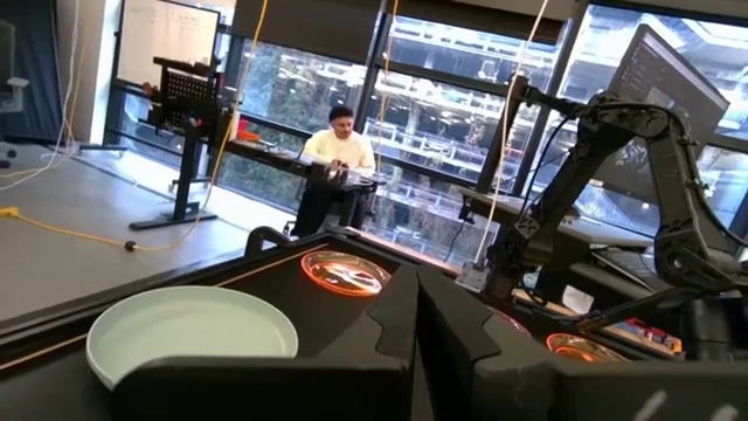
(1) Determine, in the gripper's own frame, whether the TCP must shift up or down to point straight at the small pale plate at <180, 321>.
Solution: It's down.
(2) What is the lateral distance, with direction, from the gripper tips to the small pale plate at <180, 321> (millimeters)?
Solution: I'd say 227 millimeters to the left.
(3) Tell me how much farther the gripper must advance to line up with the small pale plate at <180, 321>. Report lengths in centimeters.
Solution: It's 25.0 centimeters.
